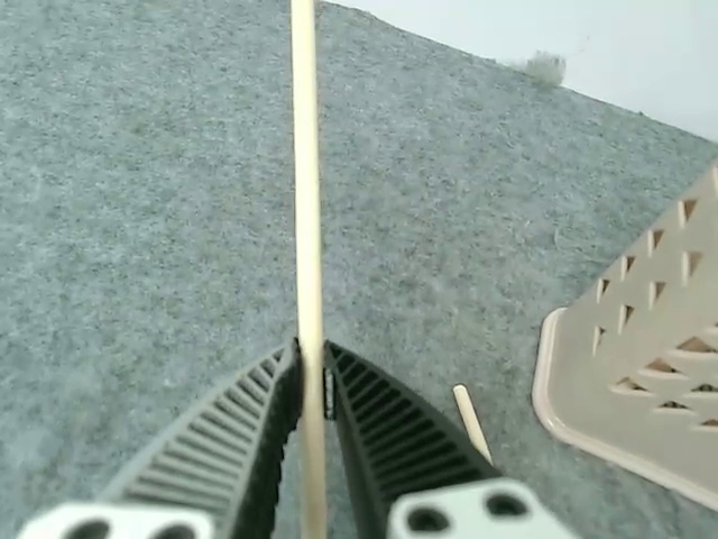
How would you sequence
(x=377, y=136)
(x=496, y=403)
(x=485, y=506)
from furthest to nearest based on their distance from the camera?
(x=377, y=136)
(x=496, y=403)
(x=485, y=506)

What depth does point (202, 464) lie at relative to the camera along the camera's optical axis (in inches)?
3.35

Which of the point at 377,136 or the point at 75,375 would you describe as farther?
the point at 377,136

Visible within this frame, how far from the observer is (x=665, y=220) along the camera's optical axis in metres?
0.180

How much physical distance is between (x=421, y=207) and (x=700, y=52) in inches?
10.36

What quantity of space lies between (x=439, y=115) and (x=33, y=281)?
243 mm

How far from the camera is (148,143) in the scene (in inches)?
10.52

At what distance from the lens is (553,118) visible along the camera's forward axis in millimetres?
346

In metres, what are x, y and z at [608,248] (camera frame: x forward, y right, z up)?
(0.285, 0.141, 0.013)

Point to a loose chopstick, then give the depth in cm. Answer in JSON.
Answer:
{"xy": [470, 422], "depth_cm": 20.7}

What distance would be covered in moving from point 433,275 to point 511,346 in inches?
1.95

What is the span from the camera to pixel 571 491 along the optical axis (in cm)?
20.0

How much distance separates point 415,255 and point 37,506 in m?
0.184

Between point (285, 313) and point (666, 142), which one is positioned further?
point (666, 142)

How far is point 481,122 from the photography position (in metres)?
0.329

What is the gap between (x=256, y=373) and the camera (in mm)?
110

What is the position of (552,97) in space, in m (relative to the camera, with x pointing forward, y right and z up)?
(0.362, 0.139, 0.125)

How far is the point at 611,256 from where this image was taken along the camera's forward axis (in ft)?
0.924
